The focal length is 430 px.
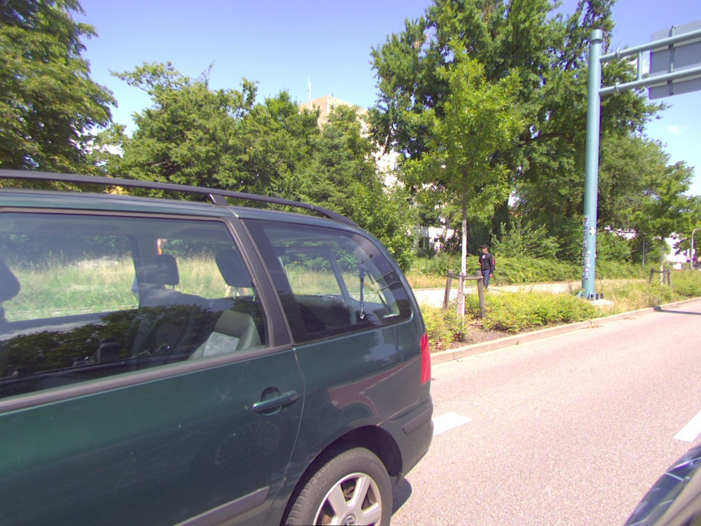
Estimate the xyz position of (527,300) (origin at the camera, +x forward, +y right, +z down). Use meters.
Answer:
(9.83, 3.89, 0.79)

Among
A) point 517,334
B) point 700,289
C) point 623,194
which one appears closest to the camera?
point 517,334

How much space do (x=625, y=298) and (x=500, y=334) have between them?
7.07m

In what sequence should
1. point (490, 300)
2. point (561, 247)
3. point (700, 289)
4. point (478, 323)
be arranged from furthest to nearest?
point (561, 247)
point (700, 289)
point (490, 300)
point (478, 323)

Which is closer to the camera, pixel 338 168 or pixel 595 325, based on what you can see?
pixel 595 325

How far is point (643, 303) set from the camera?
13.6 m

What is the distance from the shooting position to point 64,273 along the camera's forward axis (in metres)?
1.40

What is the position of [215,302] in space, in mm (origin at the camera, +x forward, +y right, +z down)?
(3129, -985, 277)

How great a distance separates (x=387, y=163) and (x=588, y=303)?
586cm

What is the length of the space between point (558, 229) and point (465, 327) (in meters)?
20.8

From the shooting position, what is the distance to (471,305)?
31.4ft

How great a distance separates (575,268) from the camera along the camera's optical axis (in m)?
25.8

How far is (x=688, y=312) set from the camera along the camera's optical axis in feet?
43.5

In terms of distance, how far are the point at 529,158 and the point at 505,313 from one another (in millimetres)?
20190

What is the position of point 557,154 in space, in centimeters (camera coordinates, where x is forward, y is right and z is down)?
(2358, 1092, -555)

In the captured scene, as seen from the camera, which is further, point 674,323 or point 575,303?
point 674,323

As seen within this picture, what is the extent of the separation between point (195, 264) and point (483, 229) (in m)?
26.4

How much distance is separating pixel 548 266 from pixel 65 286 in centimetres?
2484

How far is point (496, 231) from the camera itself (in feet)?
87.1

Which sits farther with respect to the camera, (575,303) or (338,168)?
(338,168)

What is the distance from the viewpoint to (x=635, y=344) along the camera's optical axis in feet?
26.6

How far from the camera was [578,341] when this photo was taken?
27.4 feet

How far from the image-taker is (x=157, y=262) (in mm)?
1488
